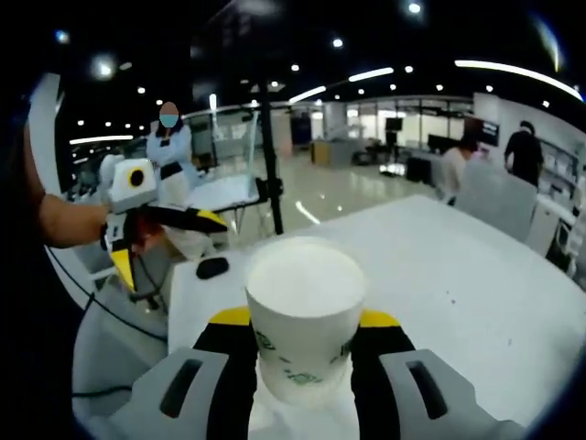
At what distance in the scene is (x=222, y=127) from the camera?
18.030 feet

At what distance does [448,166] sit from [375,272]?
1.85m

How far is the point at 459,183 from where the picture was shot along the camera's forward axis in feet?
4.70

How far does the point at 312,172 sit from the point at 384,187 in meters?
1.98

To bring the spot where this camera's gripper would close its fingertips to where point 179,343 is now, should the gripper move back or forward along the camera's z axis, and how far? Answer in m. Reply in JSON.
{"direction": "forward", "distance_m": 0.151}

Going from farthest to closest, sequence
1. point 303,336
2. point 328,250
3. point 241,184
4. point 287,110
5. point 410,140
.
point 287,110
point 410,140
point 241,184
point 328,250
point 303,336

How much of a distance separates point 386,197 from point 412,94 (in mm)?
3749

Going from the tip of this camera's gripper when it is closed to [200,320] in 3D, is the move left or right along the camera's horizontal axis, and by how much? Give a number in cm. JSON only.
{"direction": "left", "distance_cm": 22.9}

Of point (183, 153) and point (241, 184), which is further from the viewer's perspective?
point (183, 153)

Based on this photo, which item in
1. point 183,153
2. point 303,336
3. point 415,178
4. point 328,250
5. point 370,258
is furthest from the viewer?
point 415,178

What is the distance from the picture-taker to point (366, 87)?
477.2 cm

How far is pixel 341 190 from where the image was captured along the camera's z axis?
3.83 metres

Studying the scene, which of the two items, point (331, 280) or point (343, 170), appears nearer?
point (331, 280)

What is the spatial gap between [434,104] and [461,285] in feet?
19.81

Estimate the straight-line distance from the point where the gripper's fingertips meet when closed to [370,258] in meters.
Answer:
0.42

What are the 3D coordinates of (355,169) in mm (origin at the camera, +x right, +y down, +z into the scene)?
(1515, -1539, 5218)

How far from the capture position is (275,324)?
0.210ft

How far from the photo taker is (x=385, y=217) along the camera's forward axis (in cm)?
71.9

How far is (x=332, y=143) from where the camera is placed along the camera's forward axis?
16.203ft

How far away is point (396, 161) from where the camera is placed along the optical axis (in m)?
4.83

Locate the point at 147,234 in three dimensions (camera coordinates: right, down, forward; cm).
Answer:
(-22.9, 1.6, 22.1)

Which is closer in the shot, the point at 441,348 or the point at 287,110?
the point at 441,348

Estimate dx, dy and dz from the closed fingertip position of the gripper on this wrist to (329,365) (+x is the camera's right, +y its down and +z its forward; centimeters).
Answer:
(0.2, 1.3, -5.3)

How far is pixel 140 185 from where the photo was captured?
0.18 metres

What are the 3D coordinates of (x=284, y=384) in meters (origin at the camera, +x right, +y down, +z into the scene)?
(-0.010, 0.091, 0.081)

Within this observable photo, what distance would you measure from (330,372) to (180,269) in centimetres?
57.0

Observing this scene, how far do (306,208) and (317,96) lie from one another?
14.907 ft
